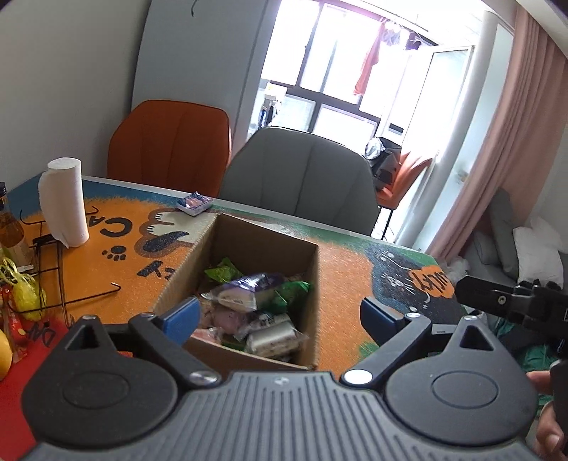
**Question:** Which has the larger depth value, the table at 341,280 or the cardboard box at 249,280?
**Answer:** The table.

**Question:** Say whether the paper towel roll at 64,202 is located less than 10 centimeters from the camera that shot this. True or false?
**Answer:** False.

**Question:** At what distance from the camera does the surface at 266,275 appear?
**Answer:** ~32 centimeters.

**Question:** Of the surface at 200,367 and the surface at 364,123, which has the smaller depth?
**Answer:** The surface at 200,367.

**Question:** I'm trying to figure out if the surface at 437,133 or the surface at 191,204 is closer to the camera. Which?
**Answer:** The surface at 191,204.

**Question:** Work out whether the surface at 387,121 or the surface at 271,19 is the more distant one.
**Answer:** The surface at 387,121.

